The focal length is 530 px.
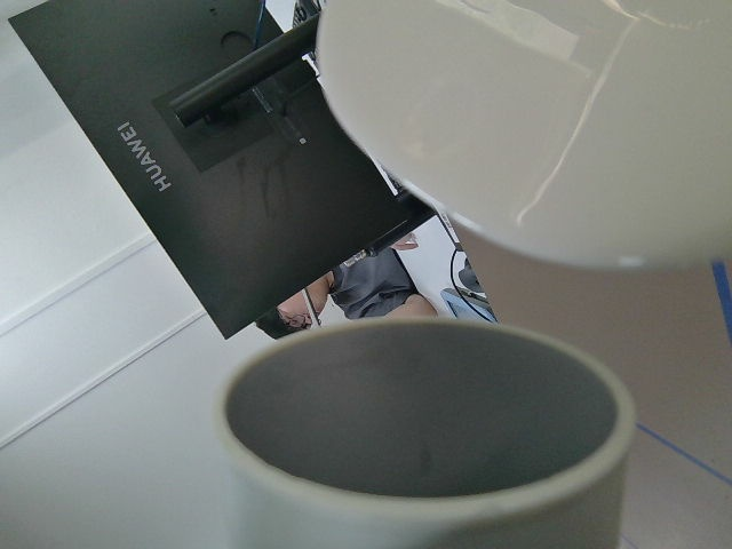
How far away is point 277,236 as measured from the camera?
73.8cm

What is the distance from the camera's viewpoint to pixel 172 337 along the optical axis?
2521 millimetres

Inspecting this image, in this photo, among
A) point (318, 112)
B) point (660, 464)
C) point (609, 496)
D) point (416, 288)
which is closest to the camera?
point (609, 496)

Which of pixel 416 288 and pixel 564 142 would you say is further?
pixel 416 288

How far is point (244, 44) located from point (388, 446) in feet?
2.456

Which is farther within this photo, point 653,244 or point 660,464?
point 660,464

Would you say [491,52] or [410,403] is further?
[410,403]

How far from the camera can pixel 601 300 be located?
1.744 ft

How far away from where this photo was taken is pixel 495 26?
0.298ft

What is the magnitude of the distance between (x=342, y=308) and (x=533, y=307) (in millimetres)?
979

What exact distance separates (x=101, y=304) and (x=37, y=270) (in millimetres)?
295

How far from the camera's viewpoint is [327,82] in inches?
4.21

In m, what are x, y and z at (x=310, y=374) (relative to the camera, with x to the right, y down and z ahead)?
(-0.015, 0.027, 0.140)

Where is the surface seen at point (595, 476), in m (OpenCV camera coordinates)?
(0.045, 0.040, 0.104)

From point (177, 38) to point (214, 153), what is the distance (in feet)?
0.591

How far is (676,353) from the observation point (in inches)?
18.72

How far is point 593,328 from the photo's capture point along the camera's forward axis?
0.581 metres

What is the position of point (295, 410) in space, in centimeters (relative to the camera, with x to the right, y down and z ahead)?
(-1.9, 3.6, 13.8)

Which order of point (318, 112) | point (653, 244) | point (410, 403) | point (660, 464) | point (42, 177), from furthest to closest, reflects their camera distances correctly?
1. point (42, 177)
2. point (318, 112)
3. point (660, 464)
4. point (410, 403)
5. point (653, 244)

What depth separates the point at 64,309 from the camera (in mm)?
2356

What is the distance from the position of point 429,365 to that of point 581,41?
0.296 feet

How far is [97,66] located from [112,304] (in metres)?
1.926

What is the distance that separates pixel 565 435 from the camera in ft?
0.449
